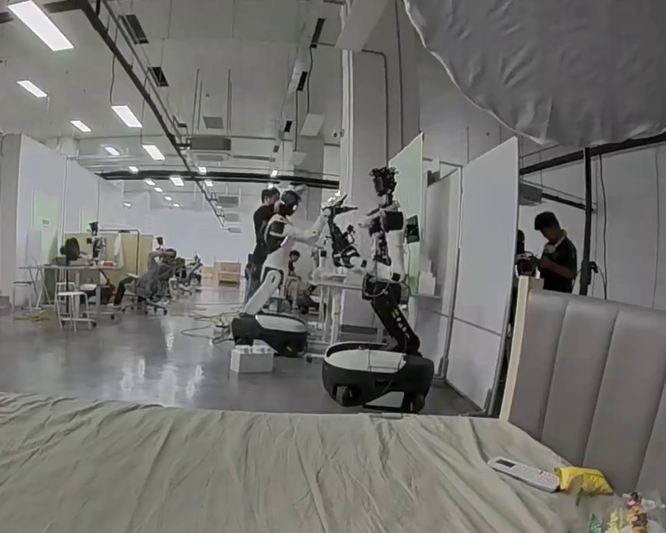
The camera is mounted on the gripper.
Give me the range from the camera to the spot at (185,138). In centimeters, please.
Close to 758.3 cm.
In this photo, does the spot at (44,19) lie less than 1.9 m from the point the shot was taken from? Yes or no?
No.
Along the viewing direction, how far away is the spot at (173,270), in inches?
Around 256.1 in.
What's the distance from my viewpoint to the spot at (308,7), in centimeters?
It's about 611.7 cm away.
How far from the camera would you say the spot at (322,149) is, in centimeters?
Depth: 774.9 cm.
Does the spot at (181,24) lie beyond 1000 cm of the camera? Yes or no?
No.
